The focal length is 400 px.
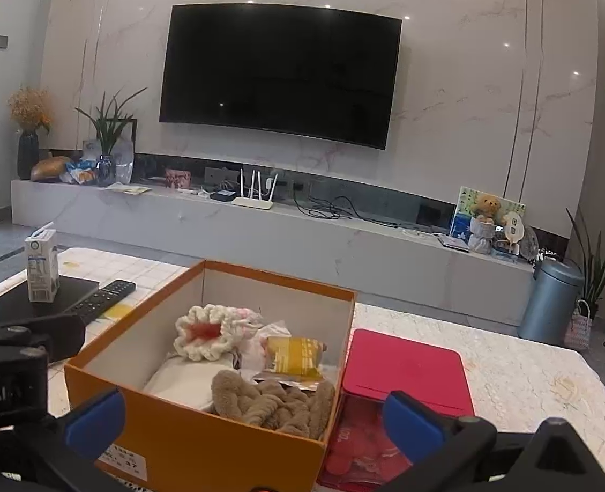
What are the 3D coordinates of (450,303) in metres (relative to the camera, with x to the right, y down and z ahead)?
(0.750, 0.271, 1.907)

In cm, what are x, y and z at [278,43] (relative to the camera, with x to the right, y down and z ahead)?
(-9.6, -103.1, 185.6)

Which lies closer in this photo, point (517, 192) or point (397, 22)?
point (397, 22)

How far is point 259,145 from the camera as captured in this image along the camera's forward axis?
2.12 m

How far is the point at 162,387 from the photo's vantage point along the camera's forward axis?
1.253ft

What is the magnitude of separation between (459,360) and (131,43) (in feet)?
8.03

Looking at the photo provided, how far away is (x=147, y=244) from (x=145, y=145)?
0.61 m

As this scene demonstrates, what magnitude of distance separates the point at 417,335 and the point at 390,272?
125.7cm

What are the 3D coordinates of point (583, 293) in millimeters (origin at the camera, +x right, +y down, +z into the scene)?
(1592, 202, 1843)

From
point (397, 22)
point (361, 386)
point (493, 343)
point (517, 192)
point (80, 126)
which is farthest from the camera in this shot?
point (80, 126)

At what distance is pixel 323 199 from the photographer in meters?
2.15

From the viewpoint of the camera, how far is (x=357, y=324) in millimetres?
687

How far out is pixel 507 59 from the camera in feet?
5.85

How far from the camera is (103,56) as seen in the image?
6.860ft

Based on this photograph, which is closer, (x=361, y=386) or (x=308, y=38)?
(x=361, y=386)

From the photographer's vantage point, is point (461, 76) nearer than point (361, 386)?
No

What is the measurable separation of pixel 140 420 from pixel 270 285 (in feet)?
0.95

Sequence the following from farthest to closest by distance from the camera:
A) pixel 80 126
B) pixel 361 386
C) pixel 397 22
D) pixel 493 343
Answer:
1. pixel 80 126
2. pixel 397 22
3. pixel 493 343
4. pixel 361 386

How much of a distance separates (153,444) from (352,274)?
5.675 ft

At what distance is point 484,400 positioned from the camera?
0.52 metres

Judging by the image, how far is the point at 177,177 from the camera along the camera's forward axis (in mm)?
2229

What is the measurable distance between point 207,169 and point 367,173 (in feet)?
2.88

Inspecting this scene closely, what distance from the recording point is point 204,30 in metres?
1.88
